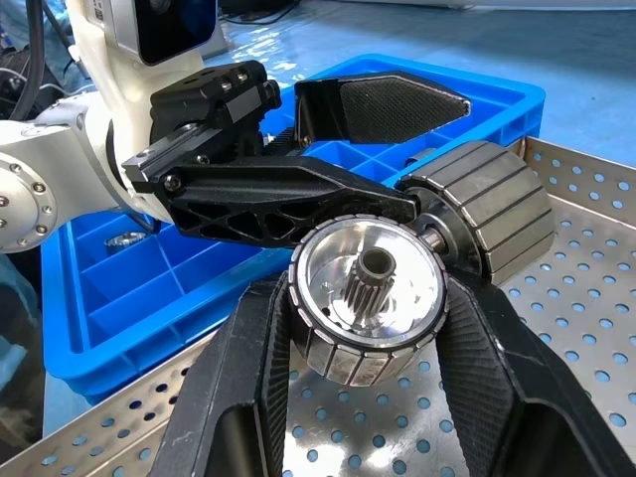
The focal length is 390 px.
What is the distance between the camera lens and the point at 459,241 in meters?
0.098

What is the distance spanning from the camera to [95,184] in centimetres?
17.8

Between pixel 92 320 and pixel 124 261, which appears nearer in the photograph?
pixel 92 320

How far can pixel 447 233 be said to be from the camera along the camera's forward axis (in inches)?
3.87

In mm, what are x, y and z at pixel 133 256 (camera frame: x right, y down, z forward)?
(-130, 12, 279)

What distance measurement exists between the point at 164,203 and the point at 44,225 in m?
0.109

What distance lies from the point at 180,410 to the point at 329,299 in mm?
36

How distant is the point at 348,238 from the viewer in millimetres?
90

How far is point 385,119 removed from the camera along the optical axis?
0.148 meters

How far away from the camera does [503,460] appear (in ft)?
0.210

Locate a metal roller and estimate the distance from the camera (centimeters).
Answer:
(369, 299), 7.8 centimeters

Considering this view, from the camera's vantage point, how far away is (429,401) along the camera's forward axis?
7.49 inches

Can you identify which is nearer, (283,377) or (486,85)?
(283,377)

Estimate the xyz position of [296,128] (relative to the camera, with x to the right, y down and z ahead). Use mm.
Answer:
(-7, -46, 159)

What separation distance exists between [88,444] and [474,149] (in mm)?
217

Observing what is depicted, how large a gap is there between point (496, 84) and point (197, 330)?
11.16 inches

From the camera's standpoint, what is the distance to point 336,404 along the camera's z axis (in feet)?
0.652

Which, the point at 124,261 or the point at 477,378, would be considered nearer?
the point at 477,378
